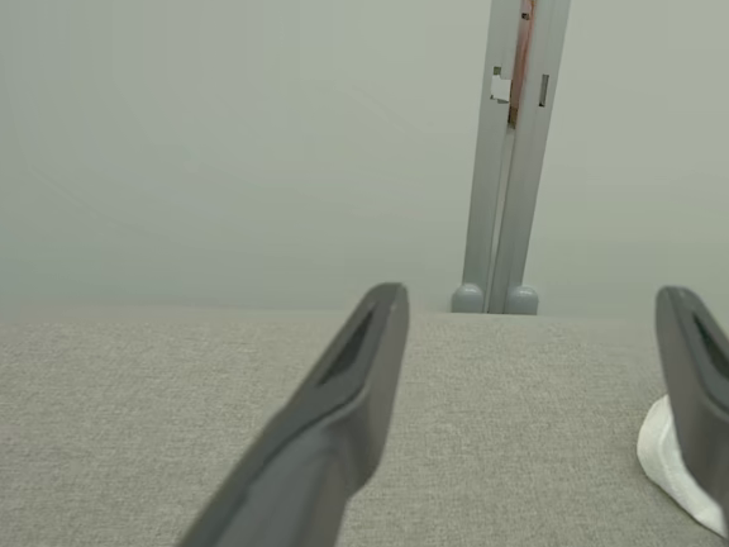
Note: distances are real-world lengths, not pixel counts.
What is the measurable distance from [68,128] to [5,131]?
59 millimetres

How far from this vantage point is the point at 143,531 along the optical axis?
266 mm

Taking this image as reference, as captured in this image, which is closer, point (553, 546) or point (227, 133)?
point (553, 546)

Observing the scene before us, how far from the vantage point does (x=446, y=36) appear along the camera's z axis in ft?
2.08

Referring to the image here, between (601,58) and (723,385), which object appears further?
(601,58)

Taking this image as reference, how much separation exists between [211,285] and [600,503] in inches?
22.52

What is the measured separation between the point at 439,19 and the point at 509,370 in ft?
1.34

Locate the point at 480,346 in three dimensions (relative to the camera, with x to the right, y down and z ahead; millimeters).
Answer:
(75, 48, 401)

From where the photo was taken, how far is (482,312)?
76.3 cm

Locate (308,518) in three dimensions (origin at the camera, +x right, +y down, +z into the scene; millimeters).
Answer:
(-6, 27, 72)

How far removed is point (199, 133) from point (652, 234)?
1.737 feet

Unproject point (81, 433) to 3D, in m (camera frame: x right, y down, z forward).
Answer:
(-0.128, 0.074, 0.320)

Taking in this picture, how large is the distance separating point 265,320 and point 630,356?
24.3 centimetres

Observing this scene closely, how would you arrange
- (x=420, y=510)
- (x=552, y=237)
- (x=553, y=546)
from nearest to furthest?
1. (x=553, y=546)
2. (x=420, y=510)
3. (x=552, y=237)

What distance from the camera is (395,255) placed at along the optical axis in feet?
2.43

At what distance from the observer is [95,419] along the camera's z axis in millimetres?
330

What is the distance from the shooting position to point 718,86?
25.13 inches

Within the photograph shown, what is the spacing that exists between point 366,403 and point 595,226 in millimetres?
695

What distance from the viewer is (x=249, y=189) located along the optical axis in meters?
0.71

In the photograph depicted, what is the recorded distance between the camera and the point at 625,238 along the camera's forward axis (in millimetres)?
723

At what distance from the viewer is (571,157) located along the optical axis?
680mm

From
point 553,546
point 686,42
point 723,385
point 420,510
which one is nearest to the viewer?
point 723,385

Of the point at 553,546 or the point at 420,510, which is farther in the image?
the point at 420,510
